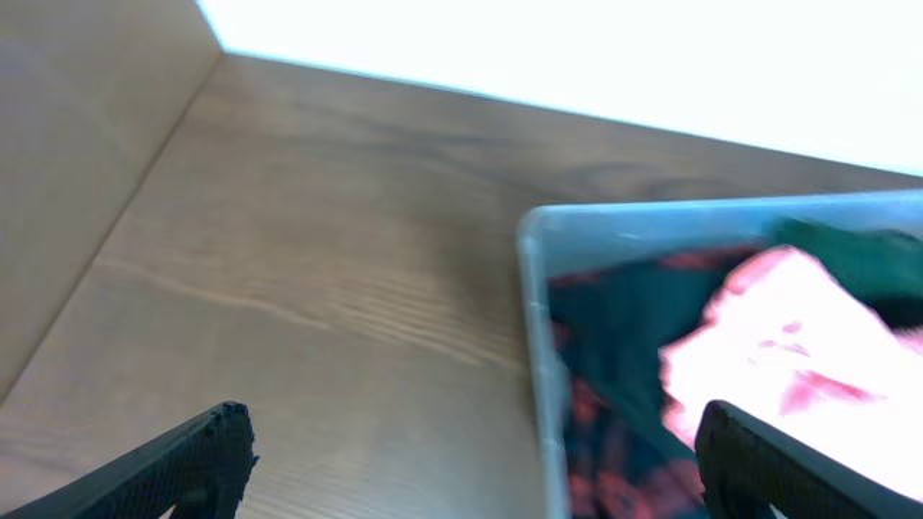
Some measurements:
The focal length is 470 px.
> Give the lateral move that would center the gripper on the container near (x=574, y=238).
About 10 centimeters right.
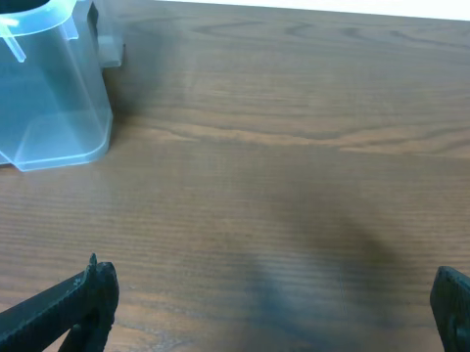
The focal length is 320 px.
> Give the lateral move that would center the gripper on the container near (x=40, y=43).
About 15 centimeters left.
